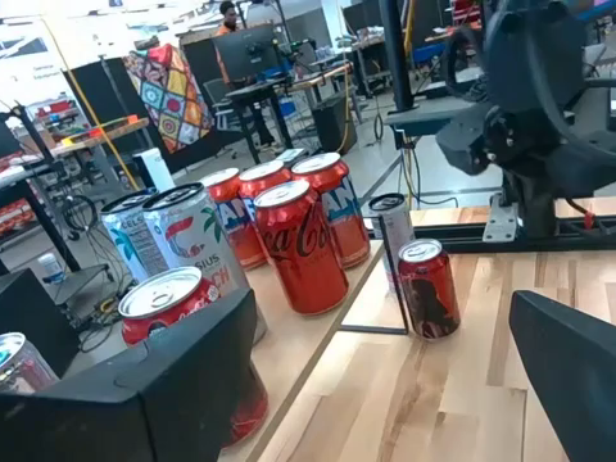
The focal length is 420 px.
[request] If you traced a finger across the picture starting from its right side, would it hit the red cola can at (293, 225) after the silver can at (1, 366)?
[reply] no
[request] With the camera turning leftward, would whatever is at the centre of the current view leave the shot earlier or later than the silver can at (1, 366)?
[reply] earlier
